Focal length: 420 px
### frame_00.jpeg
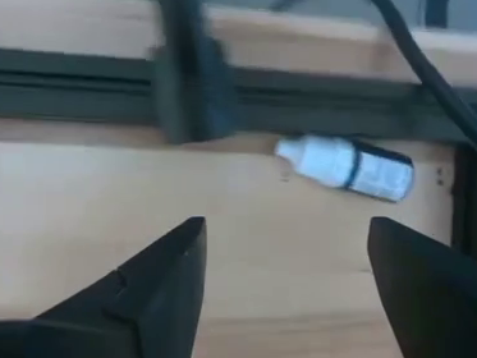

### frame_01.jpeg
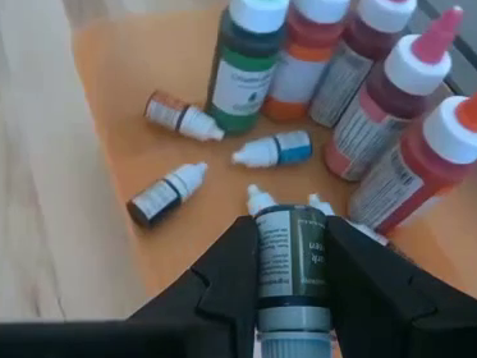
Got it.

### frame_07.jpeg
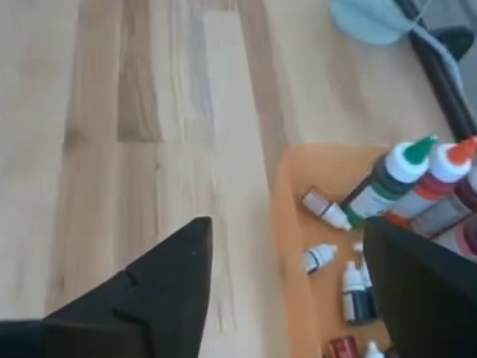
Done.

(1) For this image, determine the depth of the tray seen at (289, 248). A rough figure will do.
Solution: About 306 mm.
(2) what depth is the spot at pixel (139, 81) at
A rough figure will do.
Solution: 402 mm from the camera.
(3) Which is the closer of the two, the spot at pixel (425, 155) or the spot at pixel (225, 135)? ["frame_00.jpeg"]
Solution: The spot at pixel (225, 135).
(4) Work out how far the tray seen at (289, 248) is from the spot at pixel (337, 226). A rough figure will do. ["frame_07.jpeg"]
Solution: Approximately 70 mm.
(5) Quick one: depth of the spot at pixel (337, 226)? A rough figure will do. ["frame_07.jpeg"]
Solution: Depth: 357 mm.
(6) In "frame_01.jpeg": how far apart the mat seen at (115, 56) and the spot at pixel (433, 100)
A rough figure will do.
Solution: Just about 202 mm.
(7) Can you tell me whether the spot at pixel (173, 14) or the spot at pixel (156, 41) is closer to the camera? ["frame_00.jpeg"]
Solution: Pretty sure it's the spot at pixel (173, 14).
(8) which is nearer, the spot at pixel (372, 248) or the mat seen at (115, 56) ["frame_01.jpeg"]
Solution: It looks like the spot at pixel (372, 248) is nearer.
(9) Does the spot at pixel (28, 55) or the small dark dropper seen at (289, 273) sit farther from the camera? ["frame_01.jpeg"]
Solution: The spot at pixel (28, 55) is the more distant one.
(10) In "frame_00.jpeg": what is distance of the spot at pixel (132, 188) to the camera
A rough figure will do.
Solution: Around 148 mm.
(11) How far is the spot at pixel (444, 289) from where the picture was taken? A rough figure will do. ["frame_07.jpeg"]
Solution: It's roughly 70 mm from the lens.
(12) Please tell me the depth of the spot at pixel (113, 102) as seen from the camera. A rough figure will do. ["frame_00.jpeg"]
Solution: 129 mm, roughly.
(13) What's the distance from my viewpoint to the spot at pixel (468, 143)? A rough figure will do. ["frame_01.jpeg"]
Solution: Approximately 168 mm.
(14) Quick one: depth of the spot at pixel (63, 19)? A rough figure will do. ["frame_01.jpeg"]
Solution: About 291 mm from the camera.
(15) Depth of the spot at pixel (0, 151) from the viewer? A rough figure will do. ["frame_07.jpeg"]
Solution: Around 338 mm.
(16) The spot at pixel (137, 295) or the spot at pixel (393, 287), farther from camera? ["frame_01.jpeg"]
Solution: Probably the spot at pixel (137, 295).
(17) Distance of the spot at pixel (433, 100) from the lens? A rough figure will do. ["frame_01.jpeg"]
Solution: It's 201 mm away.
